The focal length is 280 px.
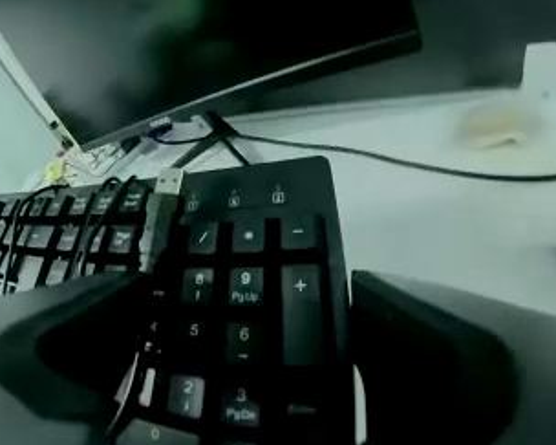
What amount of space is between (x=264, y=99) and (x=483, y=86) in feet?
0.969

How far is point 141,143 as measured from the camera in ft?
1.957

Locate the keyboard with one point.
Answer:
(242, 321)

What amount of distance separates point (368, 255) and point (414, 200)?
0.200ft

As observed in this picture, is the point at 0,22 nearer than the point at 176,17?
No

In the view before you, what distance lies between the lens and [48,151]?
6.533ft

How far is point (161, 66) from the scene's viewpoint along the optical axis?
9.60 inches

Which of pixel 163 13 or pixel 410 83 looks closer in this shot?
pixel 163 13

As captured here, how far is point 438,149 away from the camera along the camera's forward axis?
0.242 metres

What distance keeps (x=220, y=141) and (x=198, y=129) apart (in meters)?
0.127

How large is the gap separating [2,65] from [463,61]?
299.4cm

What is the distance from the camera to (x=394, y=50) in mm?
169

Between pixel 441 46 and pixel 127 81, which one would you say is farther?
pixel 127 81

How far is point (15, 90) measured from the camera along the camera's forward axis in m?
1.598

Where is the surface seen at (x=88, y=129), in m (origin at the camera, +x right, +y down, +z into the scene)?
(-0.337, -0.148, 0.403)

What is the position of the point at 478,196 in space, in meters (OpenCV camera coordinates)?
(0.160, -0.011, 0.204)

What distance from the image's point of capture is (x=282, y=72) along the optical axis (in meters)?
0.210

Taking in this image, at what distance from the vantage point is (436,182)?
23.0 centimetres
